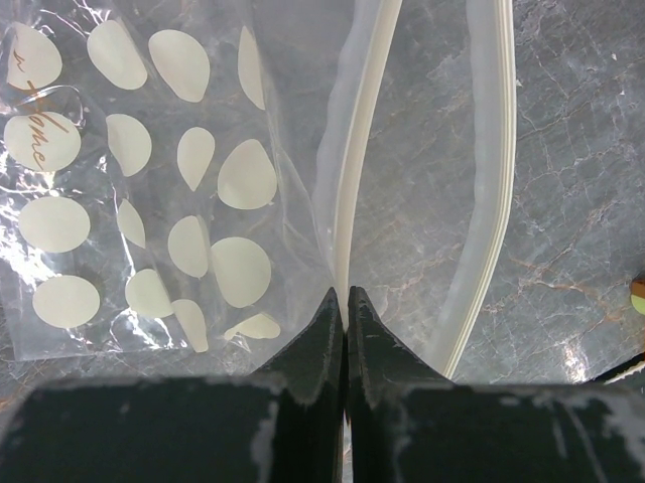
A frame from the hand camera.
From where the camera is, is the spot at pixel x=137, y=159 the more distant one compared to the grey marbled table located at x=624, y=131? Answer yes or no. no
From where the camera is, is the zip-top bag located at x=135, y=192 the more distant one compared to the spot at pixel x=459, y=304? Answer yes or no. no
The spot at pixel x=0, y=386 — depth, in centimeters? 24.5cm
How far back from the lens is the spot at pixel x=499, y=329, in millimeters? 290mm
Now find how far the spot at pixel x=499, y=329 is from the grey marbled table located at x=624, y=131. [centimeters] 15.9cm
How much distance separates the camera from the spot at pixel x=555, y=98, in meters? 0.268m
